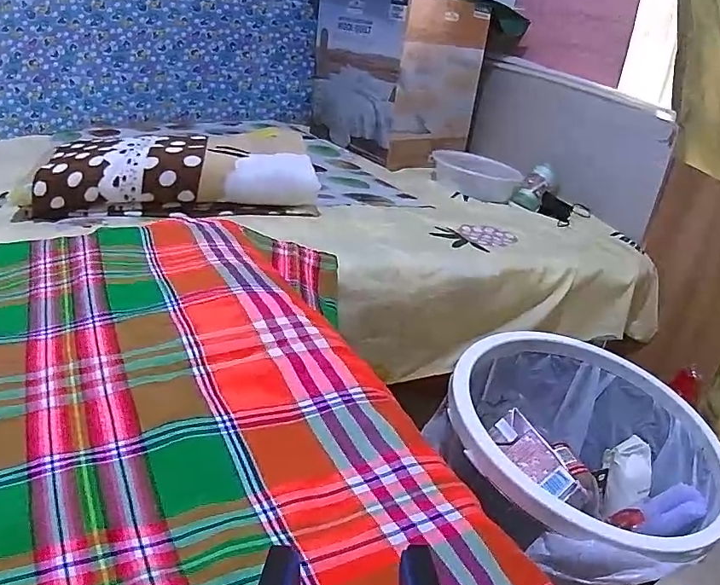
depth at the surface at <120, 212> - 0.700m
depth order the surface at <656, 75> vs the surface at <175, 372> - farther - the surface at <656, 75>
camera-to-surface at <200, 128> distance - 1.247m
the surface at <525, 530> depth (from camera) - 0.242m
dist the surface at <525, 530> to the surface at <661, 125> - 0.991m
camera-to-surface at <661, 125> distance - 0.922m
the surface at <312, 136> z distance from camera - 1.409m
